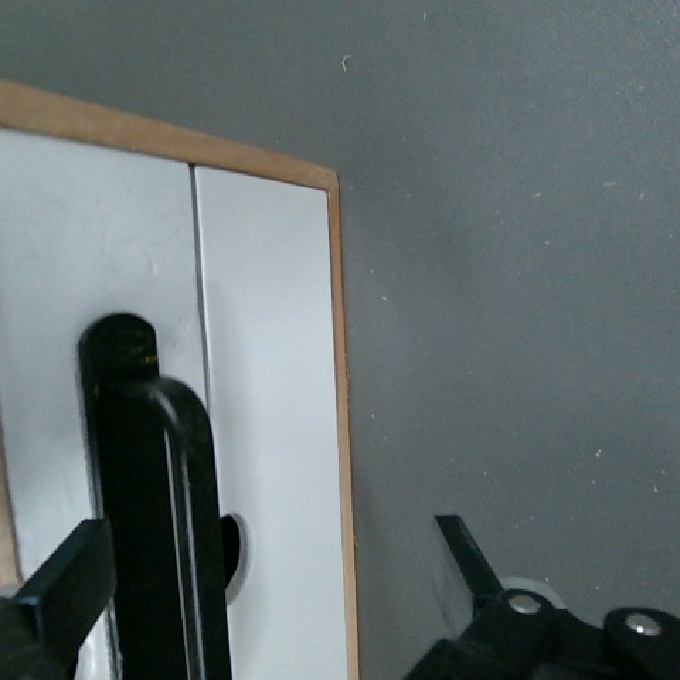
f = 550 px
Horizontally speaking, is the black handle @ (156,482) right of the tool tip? no
